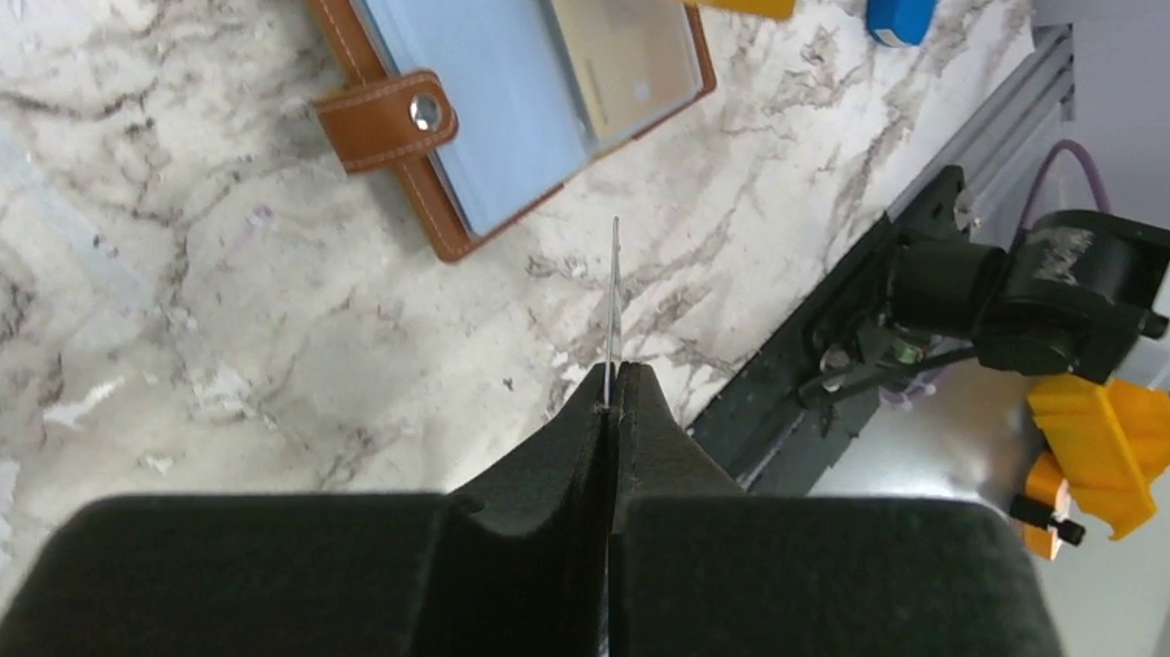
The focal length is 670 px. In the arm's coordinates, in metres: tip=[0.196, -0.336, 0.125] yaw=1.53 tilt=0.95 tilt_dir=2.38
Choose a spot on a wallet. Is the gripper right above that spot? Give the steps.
Wallet: at (390, 119)
Where the gripper would land: (404, 296)
Error right in the image ≈ -0.015 m
Error up in the image ≈ 0.057 m
Image right, in the arm's axes = (cos(yaw), sin(yaw)) = (cos(1.53), sin(1.53)) = (0.041, 0.999)
Image up, in the arm's axes = (-sin(yaw), cos(yaw)) = (-0.999, 0.041)
Move = error right × image right + error up × image up = -0.015 × (0.041, 0.999) + 0.057 × (-0.999, 0.041) = (-0.058, -0.013) m
New position = tip + move = (0.196, -0.336) + (-0.058, -0.013) = (0.138, -0.349) m
Distance to move = √((-0.058)² + (-0.013)²) = 0.059 m
Lined up (within 0.02 m)? 0.059 ≥ 0.02, so no
